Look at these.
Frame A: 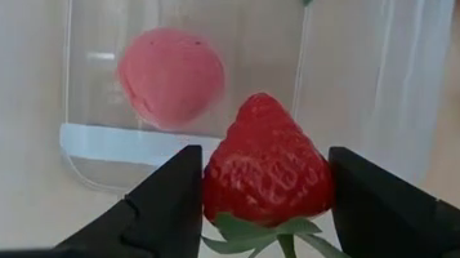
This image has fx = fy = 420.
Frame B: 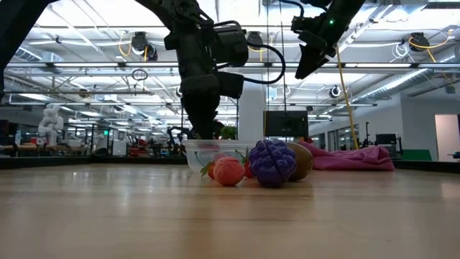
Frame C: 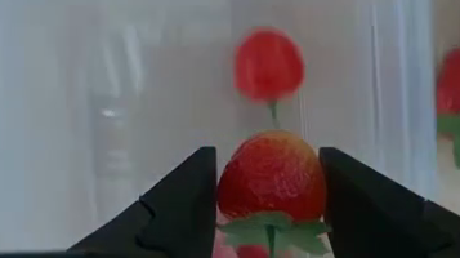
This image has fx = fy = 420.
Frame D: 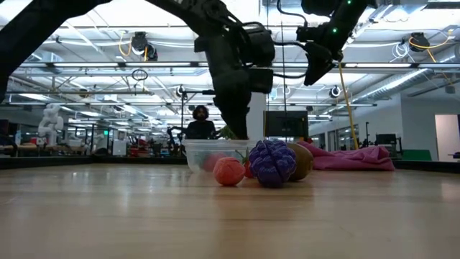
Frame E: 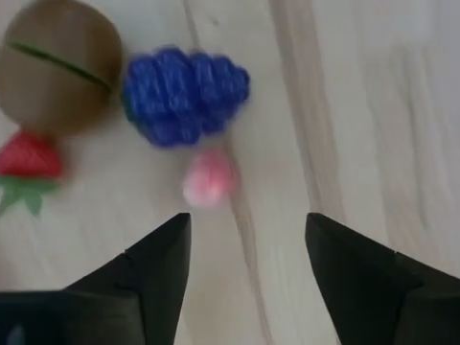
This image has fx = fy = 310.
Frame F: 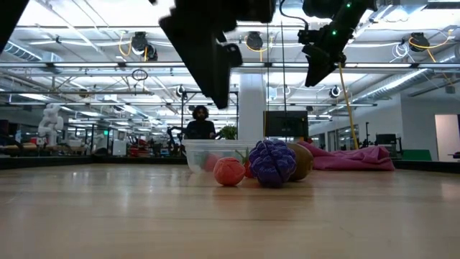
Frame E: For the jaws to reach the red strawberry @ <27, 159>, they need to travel 10.7 cm to the left, 1.1 cm up and 4.8 cm forward.
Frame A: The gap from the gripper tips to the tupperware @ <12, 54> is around 9.7 cm.
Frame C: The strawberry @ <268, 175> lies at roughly 9.5 cm from the camera.
